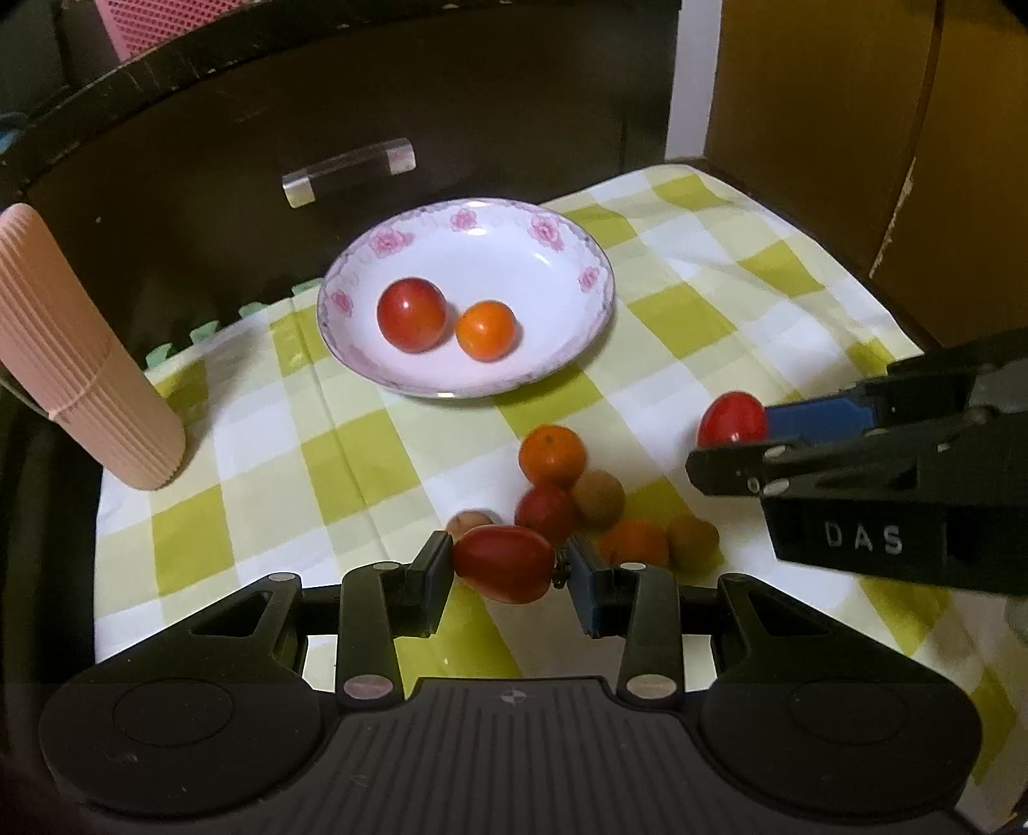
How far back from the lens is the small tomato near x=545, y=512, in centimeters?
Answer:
21.5
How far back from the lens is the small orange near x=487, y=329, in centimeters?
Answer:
26.4
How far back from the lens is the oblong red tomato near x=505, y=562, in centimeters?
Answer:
14.3
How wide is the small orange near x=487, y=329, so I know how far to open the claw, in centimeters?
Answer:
3.5
